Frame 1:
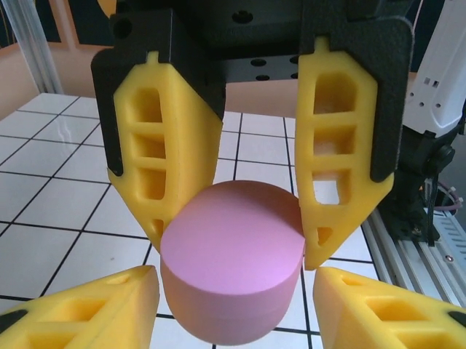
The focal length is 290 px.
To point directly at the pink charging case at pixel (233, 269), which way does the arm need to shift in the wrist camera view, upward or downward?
up
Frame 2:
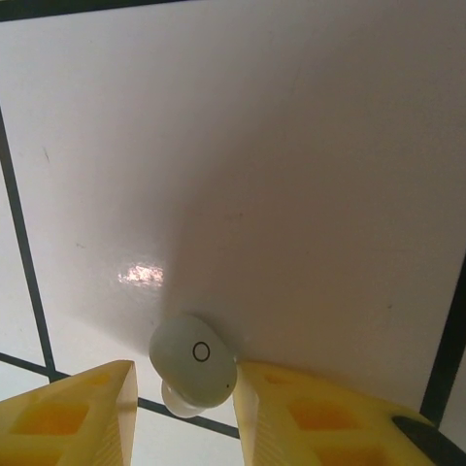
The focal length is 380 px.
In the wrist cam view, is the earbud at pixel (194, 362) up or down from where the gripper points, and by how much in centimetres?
up: 1.0 cm
